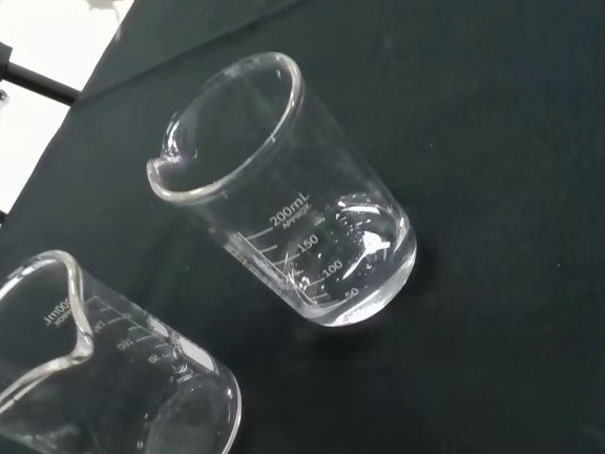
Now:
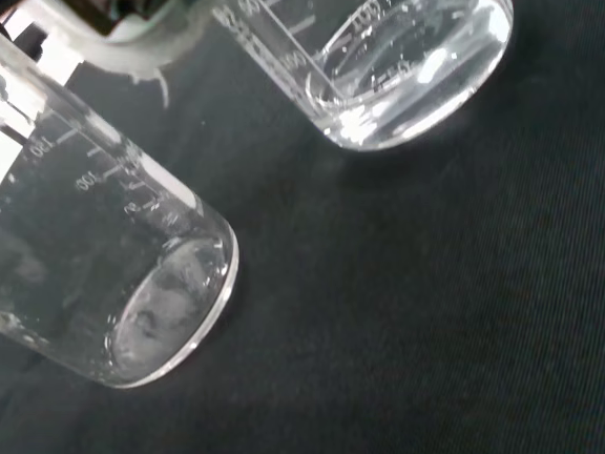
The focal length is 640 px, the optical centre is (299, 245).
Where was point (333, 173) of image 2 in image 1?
[304, 340]
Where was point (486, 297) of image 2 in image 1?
[414, 450]
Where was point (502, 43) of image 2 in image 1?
[411, 265]
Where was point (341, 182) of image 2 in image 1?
[311, 348]
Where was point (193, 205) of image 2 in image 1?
[211, 368]
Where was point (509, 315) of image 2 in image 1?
out of view
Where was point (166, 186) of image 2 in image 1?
[193, 359]
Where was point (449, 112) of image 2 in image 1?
[381, 310]
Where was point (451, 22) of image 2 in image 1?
[381, 259]
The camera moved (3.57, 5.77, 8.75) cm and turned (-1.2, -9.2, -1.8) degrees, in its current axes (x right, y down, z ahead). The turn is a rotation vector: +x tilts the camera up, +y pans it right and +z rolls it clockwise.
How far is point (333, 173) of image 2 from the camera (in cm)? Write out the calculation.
Same point in image 1: (304, 340)
Lens distortion: small
Corrected for the turn = (304, 340) rotated by (1.2, 9.2, 1.8) degrees = (405, 329)
Shift in y = 329 - 173 = 156 px
Pixels from centre = 329 - 245 = 84 px
Depth = (focal length * move down - pixels from centre * move ahead) / shift = (640 * 5.77 - 84 * 8.75) / 156 = (3692.8 - 735) / 156 = 2957.8 / 156 = 19.0 cm
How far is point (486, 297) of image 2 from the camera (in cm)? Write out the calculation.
Same point in image 1: (414, 450)
Lens distortion: small
Corrected for the turn = (414, 450) rotated by (1.2, 9.2, 1.8) degrees = (516, 449)
Shift in y = 449 - 297 = 152 px
Pixels from centre = 449 - 245 = 204 px
Depth = (focal length * move down - pixels from centre * move ahead) / shift = (640 * 5.77 - 204 * 8.75) / 152 = (3692.8 - 1785) / 152 = 1907.8 / 152 = 12.6 cm
